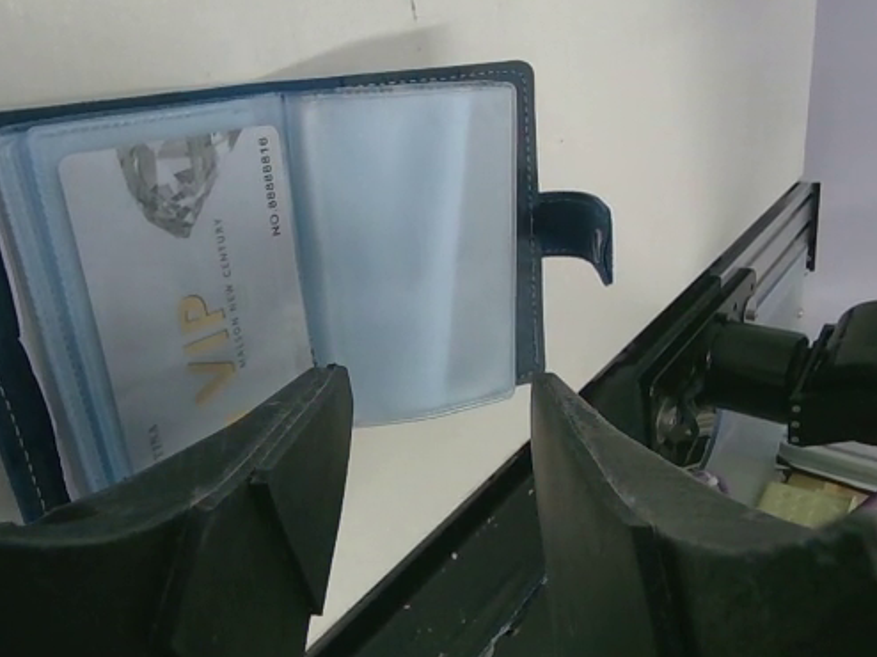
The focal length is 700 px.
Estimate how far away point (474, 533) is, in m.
0.30
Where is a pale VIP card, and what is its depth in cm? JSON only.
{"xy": [180, 221], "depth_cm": 15.6}
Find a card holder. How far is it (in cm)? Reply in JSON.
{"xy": [418, 215], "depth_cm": 19.0}
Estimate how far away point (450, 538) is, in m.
0.28
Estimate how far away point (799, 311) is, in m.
0.73
